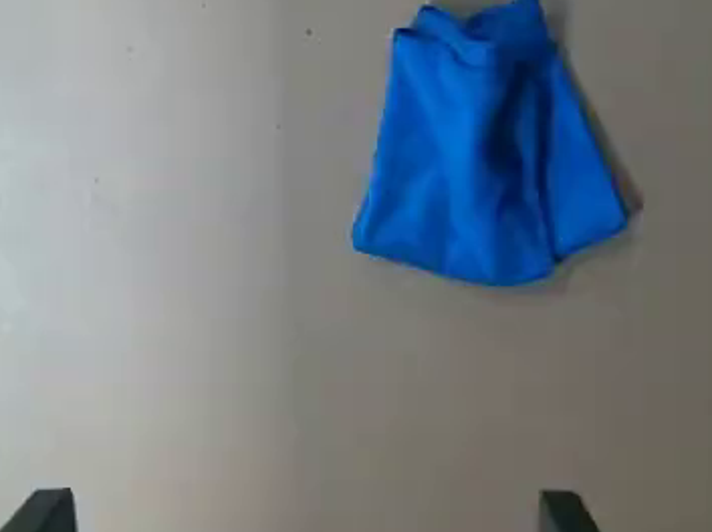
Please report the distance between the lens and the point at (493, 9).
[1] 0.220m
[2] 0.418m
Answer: [2]
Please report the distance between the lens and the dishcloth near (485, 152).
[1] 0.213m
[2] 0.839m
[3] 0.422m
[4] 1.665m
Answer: [3]
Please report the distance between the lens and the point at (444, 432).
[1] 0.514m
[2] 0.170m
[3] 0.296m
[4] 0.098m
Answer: [1]
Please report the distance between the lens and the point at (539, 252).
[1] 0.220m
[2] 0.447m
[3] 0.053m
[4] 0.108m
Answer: [2]
